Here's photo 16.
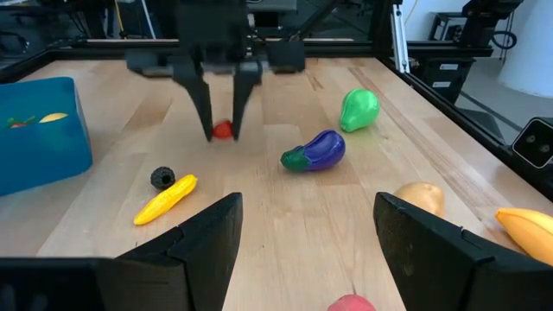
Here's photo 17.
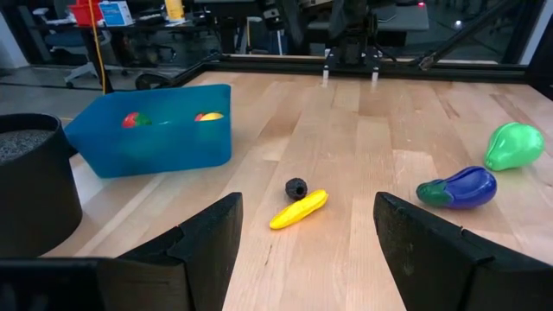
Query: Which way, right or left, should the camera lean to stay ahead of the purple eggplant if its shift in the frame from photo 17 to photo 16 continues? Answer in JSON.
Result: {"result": "left"}
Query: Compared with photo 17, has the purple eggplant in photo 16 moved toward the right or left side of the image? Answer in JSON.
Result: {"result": "left"}
